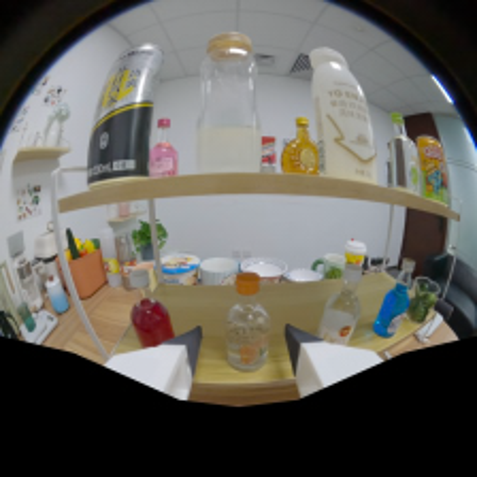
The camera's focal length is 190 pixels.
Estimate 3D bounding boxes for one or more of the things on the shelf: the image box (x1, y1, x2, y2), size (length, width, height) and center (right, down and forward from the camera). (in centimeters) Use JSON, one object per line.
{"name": "clear bottle with orange cap", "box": [226, 273, 270, 371], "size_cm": [3.5, 2.1, 9.7], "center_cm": [0.8, 7.9, 14.0]}

